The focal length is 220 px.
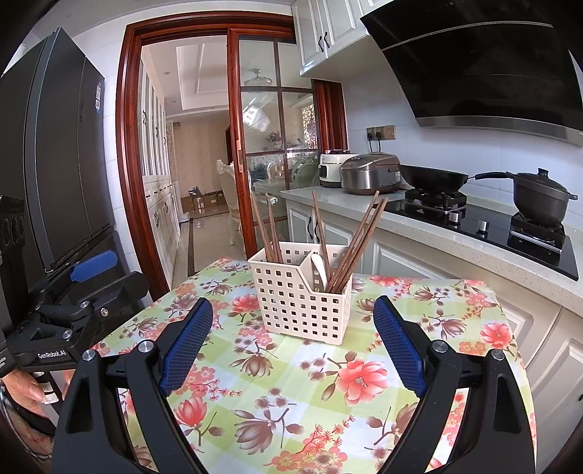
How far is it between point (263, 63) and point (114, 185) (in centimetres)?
133.3

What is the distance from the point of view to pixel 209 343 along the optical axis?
36.1 centimetres

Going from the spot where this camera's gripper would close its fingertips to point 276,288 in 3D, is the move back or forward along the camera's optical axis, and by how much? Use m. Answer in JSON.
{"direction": "forward", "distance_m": 0.209}

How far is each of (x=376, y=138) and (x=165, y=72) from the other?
2.764m

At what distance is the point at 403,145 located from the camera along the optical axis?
1.140m

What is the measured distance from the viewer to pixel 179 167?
197.93 inches

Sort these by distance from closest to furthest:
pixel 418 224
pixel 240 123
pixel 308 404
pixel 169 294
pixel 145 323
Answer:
pixel 308 404
pixel 145 323
pixel 169 294
pixel 418 224
pixel 240 123

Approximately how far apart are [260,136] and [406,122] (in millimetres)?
978

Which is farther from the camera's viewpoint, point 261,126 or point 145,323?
point 261,126

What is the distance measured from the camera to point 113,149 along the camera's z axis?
0.944 metres

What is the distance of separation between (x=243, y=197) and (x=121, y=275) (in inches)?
39.39

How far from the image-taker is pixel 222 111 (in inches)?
173.96

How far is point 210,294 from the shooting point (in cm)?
51.8

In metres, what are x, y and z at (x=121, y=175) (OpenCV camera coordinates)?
(-1.037, -0.397, 1.026)

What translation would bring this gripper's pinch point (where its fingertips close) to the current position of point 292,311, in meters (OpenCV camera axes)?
(-0.003, 0.076, 0.216)

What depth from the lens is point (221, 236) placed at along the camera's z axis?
3371 millimetres

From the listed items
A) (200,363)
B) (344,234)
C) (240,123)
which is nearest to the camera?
(200,363)

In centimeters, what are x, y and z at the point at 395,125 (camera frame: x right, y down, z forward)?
(62.4, -70.5, 114.6)

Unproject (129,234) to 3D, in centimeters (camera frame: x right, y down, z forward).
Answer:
(-103.8, -4.2, 114.6)

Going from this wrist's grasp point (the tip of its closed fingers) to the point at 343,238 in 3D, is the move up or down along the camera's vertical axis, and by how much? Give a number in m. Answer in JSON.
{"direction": "up", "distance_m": 0.047}

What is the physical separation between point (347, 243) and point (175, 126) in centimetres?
561.5

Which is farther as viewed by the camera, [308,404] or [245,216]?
[245,216]

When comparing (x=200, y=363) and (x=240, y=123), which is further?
(x=240, y=123)

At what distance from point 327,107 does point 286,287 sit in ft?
5.432

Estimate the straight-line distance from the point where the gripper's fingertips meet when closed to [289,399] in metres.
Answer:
0.216

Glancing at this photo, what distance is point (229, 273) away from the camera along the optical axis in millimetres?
618

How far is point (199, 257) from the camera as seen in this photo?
8.622ft
